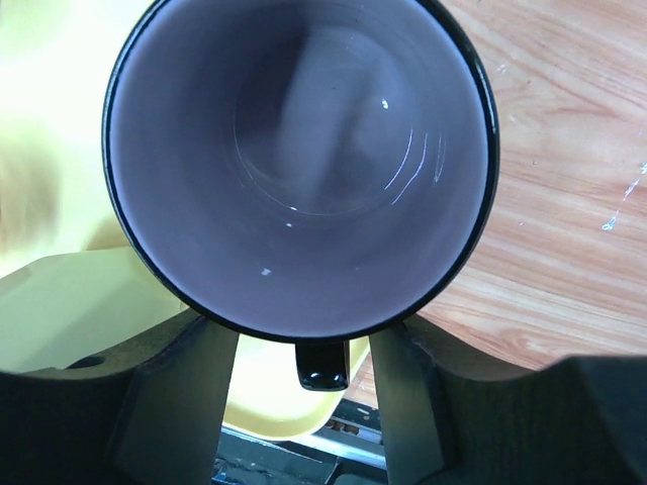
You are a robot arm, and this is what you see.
From this vantage point, how far off is the spot at pixel (x=215, y=320)? Measure in cm. Round it. Answer: 10
How far does the camera sit from the spot at pixel (x=43, y=317)? Measure in cm. Round it. Answer: 13
Where along the depth axis is the spot at pixel (x=352, y=345), counting from the camera? Measure in cm. Round it. Answer: 20
What distance separates the spot at pixel (x=442, y=213) from the camera? Measure in cm. Round it. Answer: 11
Please tell me the depth of the spot at pixel (x=335, y=297) as seen from the camera. Measure in cm. Round it. Answer: 11
I'd like the distance from the camera to the spot at pixel (x=402, y=130). Measure in cm. Round it. Answer: 15
What is the depth value of the spot at pixel (x=260, y=46)? Measure in cm. Round it. Answer: 13
